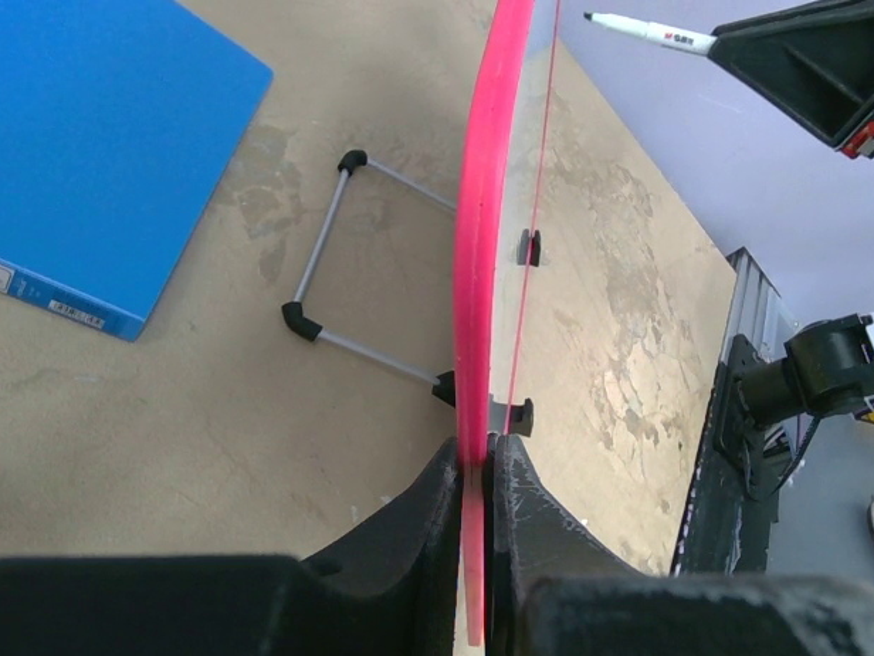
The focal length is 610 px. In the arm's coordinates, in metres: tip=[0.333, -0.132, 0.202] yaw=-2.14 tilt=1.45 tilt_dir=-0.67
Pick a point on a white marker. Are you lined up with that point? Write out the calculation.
White marker: at (670, 36)
Spot straight below the gripper: (230, 582)
Offset right in the image ~ 0.087 m
Offset up in the image ~ 0.242 m
Image right, in the arm's axes = (cos(yaw), sin(yaw)) = (cos(-2.14), sin(-2.14)) = (-0.539, -0.842)
Image up, in the arm's axes = (-sin(yaw), cos(yaw)) = (0.842, -0.539)
Move = offset right * image right + offset up * image up = 0.087 * (-0.539, -0.842) + 0.242 * (0.842, -0.539) = (0.157, -0.204) m
Goal = tip + move = (0.333, -0.132) + (0.157, -0.204) = (0.490, -0.336) m
Length of the move = sqrt(0.157**2 + (-0.204)**2) = 0.257 m
Lined up (within 0.02 m)? 0.257 >= 0.02, so no
